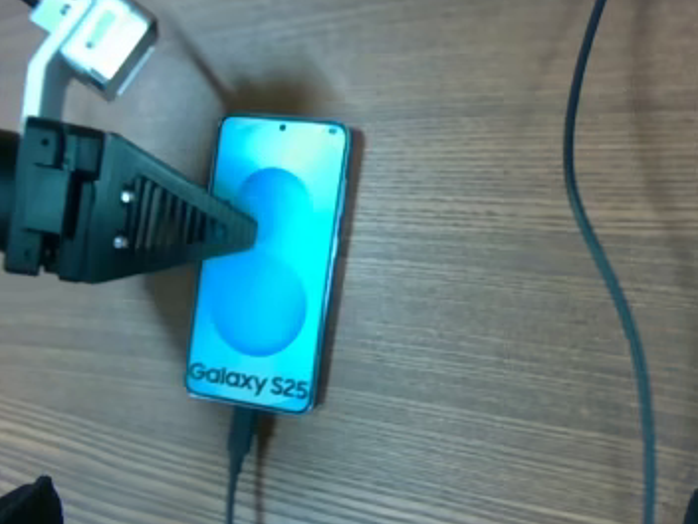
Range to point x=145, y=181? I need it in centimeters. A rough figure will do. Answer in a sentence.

Along the camera's viewing axis, point x=145, y=181 is 28 cm out.

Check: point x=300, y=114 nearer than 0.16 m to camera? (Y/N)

N

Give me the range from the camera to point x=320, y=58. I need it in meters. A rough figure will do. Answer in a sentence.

Looking through the camera, point x=320, y=58 is about 0.34 m away.

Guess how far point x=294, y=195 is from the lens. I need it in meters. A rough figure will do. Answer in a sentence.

The range from the camera to point x=294, y=195 is 0.32 m.

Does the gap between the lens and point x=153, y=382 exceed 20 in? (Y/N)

N

